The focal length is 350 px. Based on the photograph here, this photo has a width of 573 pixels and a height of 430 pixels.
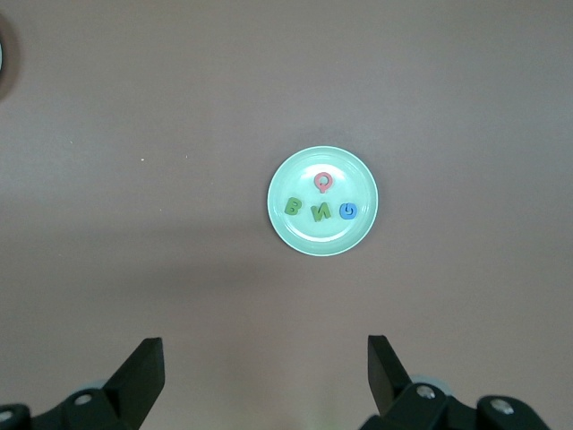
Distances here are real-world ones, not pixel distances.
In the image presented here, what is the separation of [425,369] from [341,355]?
0.17m

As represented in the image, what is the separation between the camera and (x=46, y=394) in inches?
27.40

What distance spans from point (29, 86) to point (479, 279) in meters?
0.91

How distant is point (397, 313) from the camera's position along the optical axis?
2.207 feet

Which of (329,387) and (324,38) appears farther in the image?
(329,387)

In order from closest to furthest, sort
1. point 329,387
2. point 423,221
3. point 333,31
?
point 333,31 → point 423,221 → point 329,387

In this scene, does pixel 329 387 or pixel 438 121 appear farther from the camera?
pixel 329 387

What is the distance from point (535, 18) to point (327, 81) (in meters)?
0.38

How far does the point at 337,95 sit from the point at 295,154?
13.3 centimetres

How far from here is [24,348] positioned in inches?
26.88

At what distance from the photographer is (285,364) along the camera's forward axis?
2.254 feet

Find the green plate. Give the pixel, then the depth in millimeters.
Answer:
(323, 201), 638 millimeters

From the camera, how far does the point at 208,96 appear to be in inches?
24.41

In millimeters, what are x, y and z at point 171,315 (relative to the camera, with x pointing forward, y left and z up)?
(674, 229, -194)

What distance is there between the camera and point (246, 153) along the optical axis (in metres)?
0.63

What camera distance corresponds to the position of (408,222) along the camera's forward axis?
649 mm

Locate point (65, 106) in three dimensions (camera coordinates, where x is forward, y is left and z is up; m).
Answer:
(0.622, 0.404, 0.200)

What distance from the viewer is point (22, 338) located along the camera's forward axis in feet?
2.23
